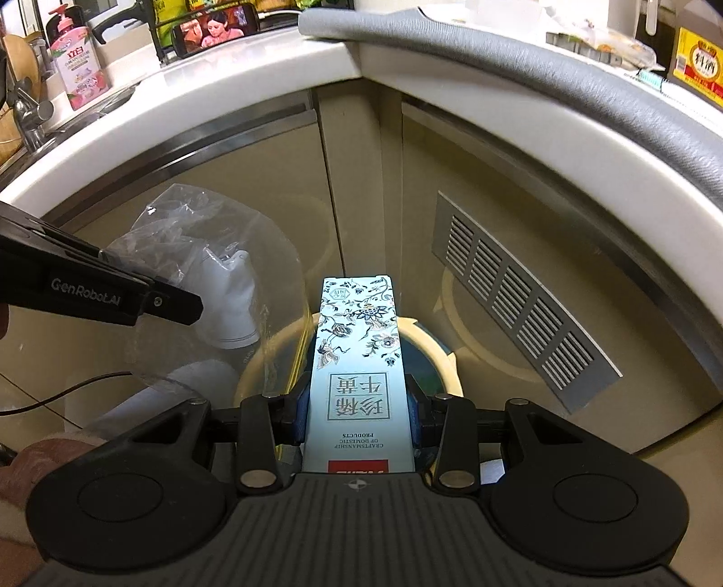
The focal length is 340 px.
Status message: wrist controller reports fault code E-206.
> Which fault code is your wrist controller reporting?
My wrist controller is reporting fault code E-206.
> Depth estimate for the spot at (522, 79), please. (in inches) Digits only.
5.4
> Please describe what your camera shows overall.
I'm looking at a kitchen corner, with a pale countertop running above beige cabinets and a slatted metal panel on the right. My black gripper is in the foreground with a patterned box between its jaws, above a round bin. A clear plastic bag and another black arm-like part are on the left, and bottles and other kitchen items sit on the counter.
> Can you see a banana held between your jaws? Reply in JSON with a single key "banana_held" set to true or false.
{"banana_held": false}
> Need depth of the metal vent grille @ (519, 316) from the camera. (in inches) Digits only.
10.8
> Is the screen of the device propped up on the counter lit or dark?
Lit, showing a picture.
